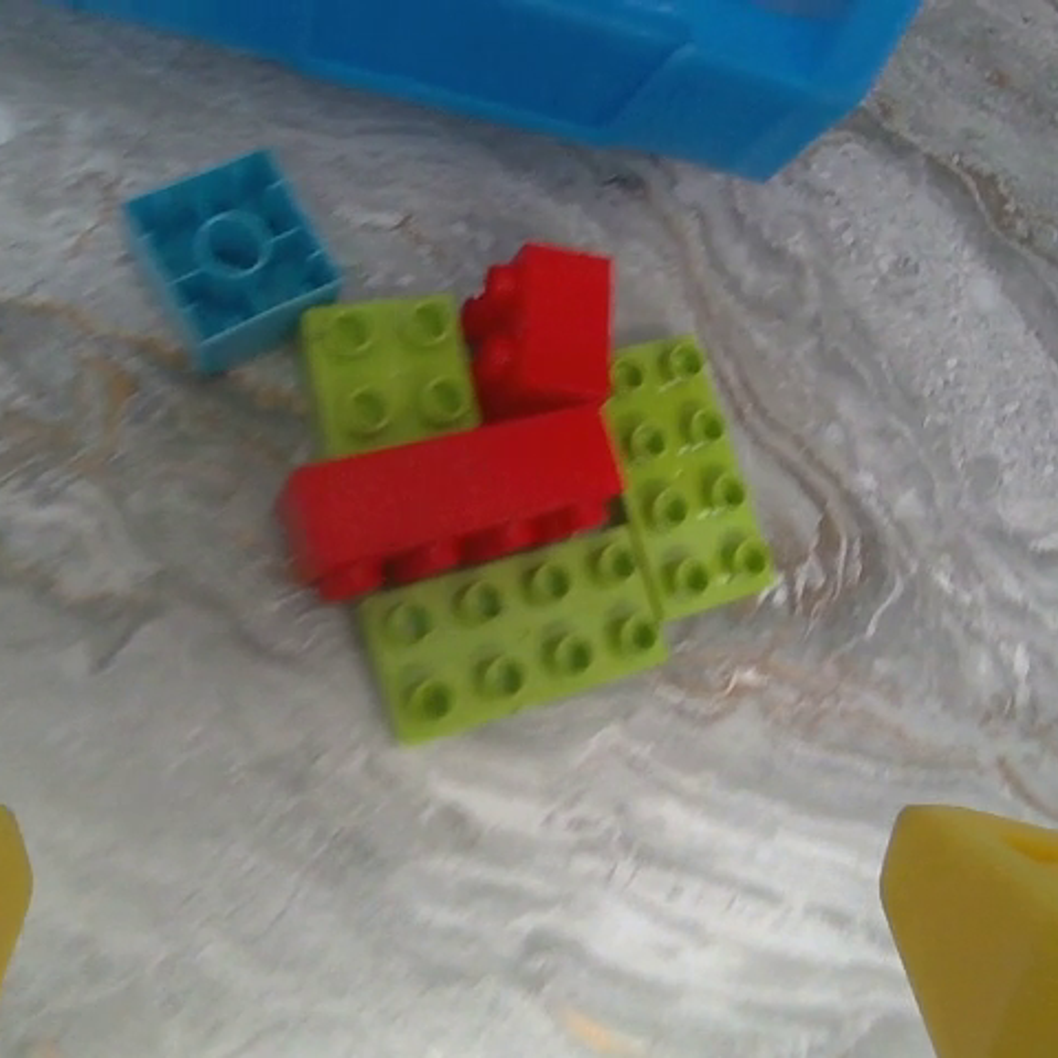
**Does the blue brick at column 232, row 254 fit in 0.043 metres of space side to side?**
yes

